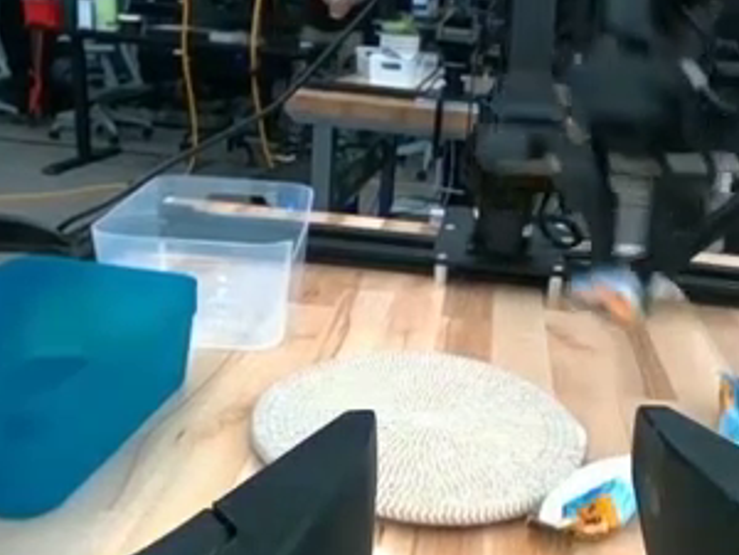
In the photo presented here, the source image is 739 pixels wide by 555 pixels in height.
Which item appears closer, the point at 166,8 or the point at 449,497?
the point at 449,497

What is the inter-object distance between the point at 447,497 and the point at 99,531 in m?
0.169

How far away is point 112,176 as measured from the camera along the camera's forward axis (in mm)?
3889

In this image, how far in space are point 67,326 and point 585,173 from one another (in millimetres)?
345

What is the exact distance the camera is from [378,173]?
300.2 centimetres

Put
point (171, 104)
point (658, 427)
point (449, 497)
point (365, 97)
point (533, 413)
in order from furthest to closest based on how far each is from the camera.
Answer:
1. point (171, 104)
2. point (365, 97)
3. point (533, 413)
4. point (449, 497)
5. point (658, 427)

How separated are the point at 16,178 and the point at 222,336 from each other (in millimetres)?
3508

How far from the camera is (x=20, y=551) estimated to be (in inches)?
14.47

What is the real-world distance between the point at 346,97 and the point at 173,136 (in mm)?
2285

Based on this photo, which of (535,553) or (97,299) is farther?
(97,299)

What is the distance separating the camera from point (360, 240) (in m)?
0.822

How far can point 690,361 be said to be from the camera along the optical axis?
1.967 feet

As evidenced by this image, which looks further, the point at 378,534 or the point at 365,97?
the point at 365,97

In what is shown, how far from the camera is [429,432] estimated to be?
1.540 feet

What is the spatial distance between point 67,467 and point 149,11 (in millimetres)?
3895

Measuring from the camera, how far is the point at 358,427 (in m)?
0.097

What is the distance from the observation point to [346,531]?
84mm

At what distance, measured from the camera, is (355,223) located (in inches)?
35.19

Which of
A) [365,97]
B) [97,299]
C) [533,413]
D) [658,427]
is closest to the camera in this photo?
[658,427]

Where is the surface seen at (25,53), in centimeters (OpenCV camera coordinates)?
(-172.1, -112.7, 422.3)

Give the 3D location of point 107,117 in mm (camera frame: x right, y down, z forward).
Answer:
(-1359, -833, 4336)

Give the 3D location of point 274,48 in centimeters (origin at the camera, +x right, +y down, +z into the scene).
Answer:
(-38.6, -95.4, 341.8)

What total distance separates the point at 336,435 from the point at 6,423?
31.5 centimetres
